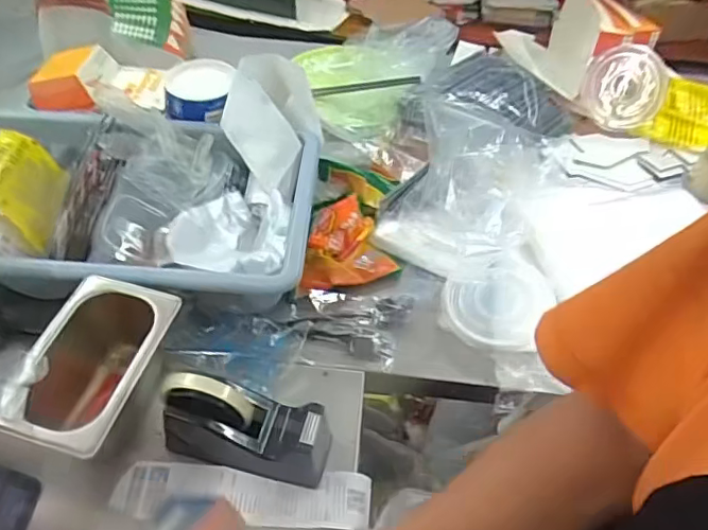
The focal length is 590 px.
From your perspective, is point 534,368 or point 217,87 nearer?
point 534,368

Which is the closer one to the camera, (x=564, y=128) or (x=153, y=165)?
(x=153, y=165)

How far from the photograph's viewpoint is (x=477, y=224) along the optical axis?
29.97 inches

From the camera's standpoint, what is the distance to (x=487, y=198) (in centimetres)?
79.4

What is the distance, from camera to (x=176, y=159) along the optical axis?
2.456 feet

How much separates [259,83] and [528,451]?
592 mm

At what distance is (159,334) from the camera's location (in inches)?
22.01

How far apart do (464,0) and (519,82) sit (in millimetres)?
1571

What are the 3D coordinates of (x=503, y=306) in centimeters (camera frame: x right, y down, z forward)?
(17.3, 4.9, 69.3)

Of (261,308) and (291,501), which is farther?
(261,308)

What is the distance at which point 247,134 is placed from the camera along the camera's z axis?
30.98 inches

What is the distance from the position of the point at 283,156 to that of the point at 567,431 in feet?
1.713

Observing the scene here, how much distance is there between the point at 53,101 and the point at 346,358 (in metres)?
0.605

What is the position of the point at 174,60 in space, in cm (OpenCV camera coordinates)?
(-27.9, -31.7, 91.4)

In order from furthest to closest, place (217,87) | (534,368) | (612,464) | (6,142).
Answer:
(217,87) > (6,142) > (534,368) > (612,464)

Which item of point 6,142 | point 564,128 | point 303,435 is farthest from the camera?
point 564,128

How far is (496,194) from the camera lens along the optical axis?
2.600 ft

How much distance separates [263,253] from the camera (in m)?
0.656

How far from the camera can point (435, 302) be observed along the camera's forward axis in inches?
28.33

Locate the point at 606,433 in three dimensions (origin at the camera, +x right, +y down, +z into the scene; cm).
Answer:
(14.9, 9.9, 35.6)

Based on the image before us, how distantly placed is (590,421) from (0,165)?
690mm

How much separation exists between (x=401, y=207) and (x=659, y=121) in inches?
19.02

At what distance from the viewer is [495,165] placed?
77.7cm
